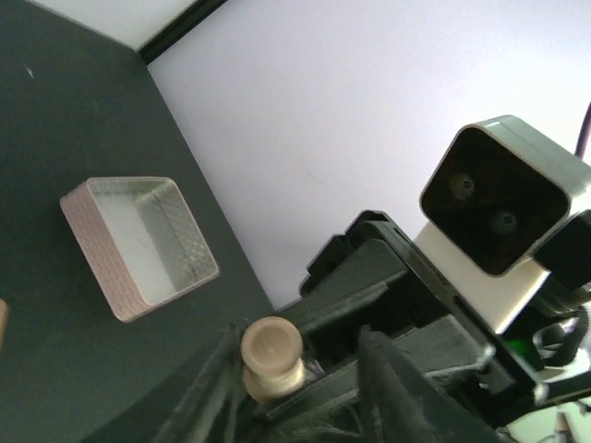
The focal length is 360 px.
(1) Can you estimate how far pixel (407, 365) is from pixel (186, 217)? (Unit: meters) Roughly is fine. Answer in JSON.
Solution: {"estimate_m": 0.55}
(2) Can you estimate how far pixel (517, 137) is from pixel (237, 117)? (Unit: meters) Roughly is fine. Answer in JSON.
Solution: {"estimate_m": 0.74}
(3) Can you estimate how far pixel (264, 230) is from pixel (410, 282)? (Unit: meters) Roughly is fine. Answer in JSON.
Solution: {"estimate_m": 0.68}
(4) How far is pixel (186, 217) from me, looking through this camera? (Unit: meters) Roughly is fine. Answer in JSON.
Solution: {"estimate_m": 0.58}
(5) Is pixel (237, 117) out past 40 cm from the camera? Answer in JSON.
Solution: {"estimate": true}
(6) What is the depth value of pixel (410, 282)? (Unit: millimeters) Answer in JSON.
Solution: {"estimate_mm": 143}
